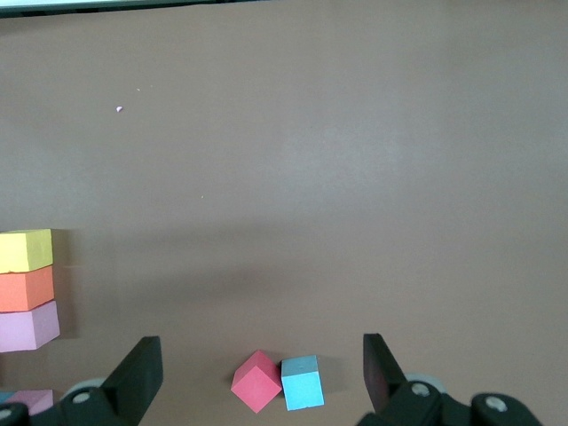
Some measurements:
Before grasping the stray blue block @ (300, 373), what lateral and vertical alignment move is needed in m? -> Right 0.038 m / down 0.246 m
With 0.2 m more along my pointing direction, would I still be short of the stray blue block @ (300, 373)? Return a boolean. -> True
